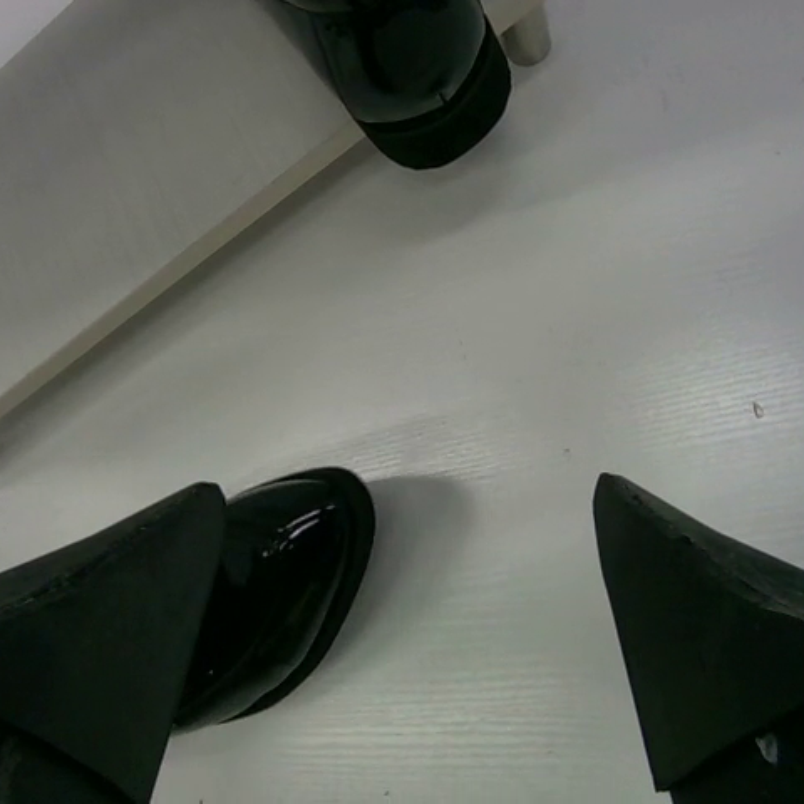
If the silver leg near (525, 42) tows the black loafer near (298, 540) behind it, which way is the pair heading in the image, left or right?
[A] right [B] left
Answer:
[A]
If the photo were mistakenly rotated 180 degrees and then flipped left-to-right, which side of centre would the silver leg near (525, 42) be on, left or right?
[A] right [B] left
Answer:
[A]
